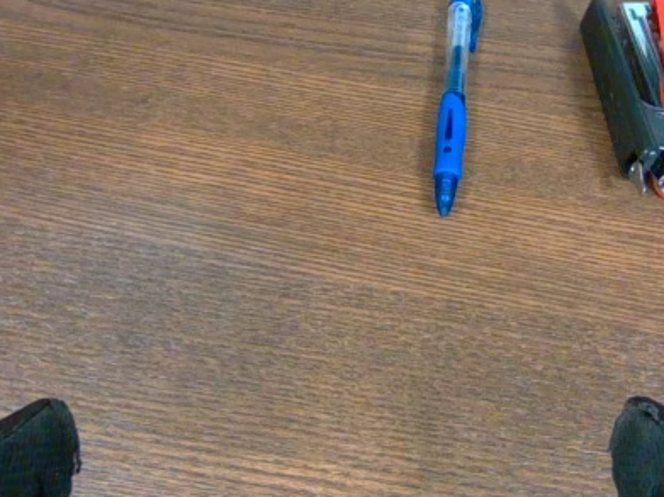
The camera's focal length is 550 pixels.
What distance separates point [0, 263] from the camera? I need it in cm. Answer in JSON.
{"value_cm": 20.3}
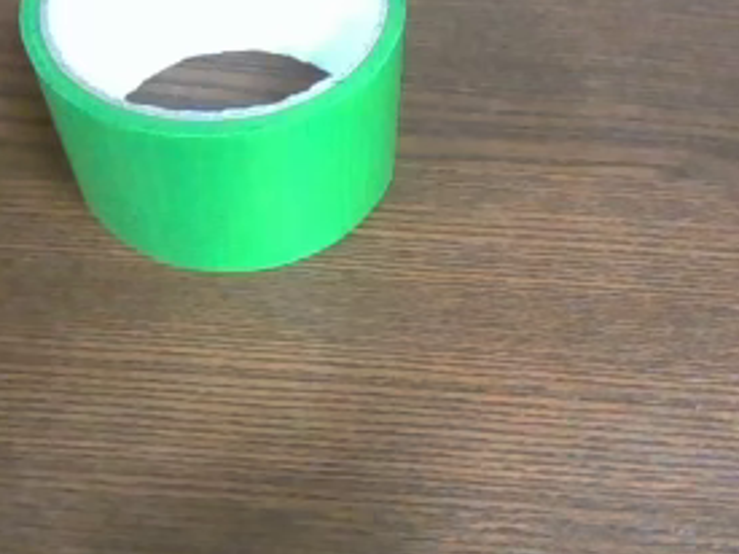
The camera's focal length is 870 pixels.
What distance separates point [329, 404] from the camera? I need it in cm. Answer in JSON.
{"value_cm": 20.6}
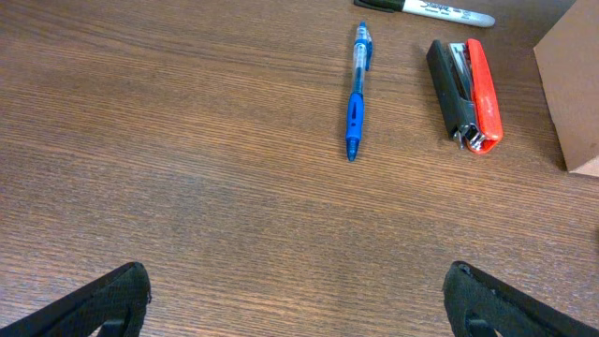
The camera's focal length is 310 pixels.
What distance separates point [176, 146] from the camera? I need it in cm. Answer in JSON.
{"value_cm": 21.5}
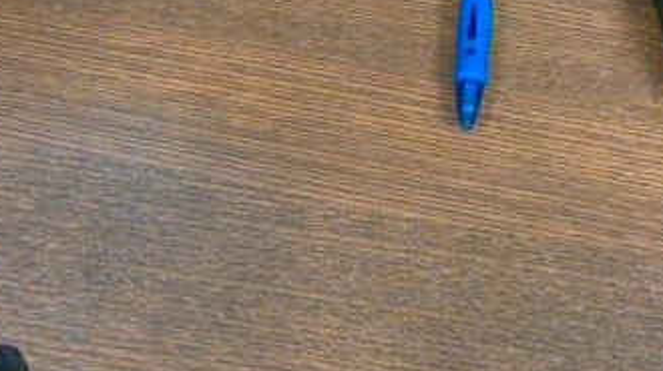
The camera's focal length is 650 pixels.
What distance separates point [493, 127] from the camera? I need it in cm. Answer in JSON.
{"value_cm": 21.5}
